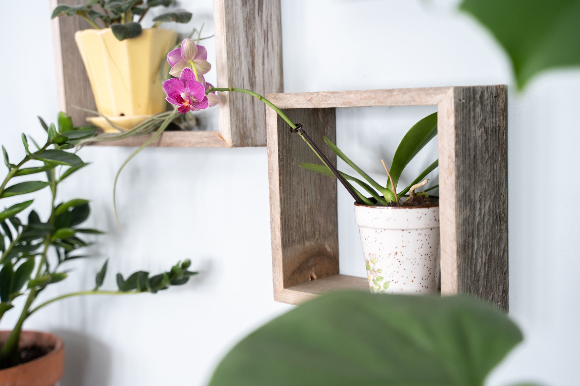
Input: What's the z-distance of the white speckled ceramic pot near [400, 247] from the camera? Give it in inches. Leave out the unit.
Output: 33
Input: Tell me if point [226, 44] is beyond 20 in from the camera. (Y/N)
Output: Y
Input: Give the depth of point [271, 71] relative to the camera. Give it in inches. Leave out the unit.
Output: 41
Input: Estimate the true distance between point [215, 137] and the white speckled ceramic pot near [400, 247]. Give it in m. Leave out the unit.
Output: 0.30
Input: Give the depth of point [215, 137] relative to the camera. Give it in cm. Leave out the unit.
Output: 100
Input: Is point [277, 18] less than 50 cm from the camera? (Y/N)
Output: N
